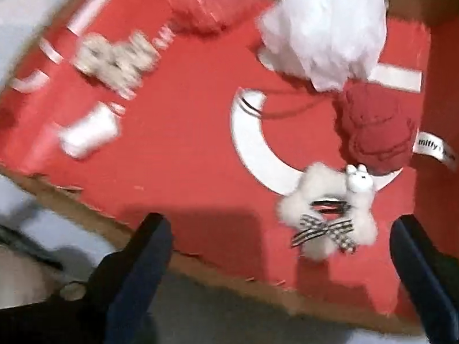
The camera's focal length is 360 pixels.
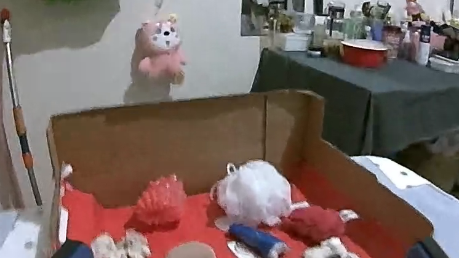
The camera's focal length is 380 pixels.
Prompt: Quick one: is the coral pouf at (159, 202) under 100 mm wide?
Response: yes

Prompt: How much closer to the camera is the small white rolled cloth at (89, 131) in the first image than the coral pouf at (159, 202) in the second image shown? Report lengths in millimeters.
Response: 173 mm

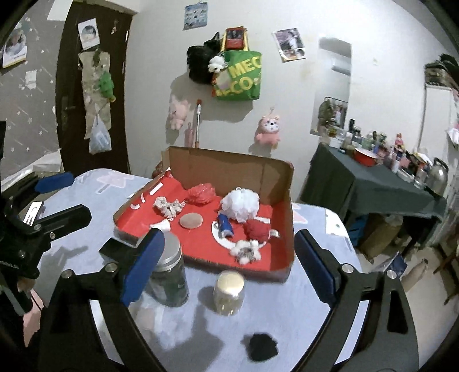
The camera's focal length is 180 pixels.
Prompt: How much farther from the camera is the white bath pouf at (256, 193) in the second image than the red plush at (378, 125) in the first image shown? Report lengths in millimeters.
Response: 219 mm

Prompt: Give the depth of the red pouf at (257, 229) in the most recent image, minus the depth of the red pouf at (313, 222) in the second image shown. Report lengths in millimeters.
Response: -56 mm

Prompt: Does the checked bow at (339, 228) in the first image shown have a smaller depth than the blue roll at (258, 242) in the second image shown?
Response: yes

